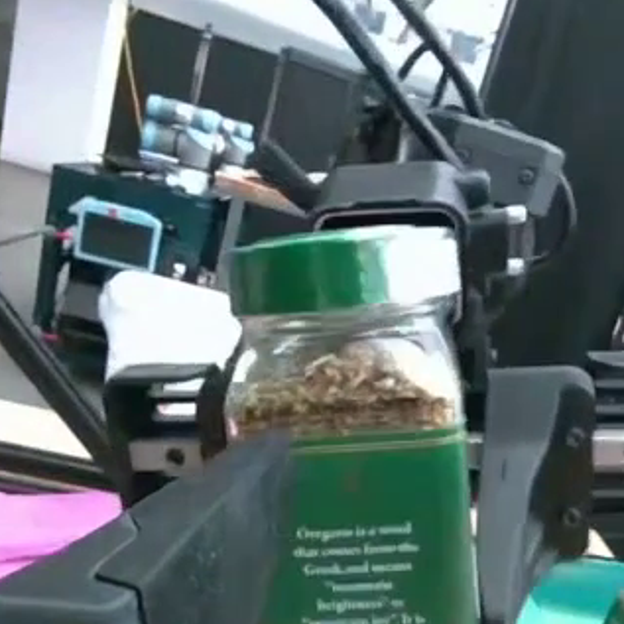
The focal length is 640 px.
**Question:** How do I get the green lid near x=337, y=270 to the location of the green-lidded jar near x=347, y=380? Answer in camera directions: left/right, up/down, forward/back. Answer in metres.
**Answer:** right 0.002 m, down 0.019 m, back 0.001 m

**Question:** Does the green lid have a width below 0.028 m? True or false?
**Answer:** true

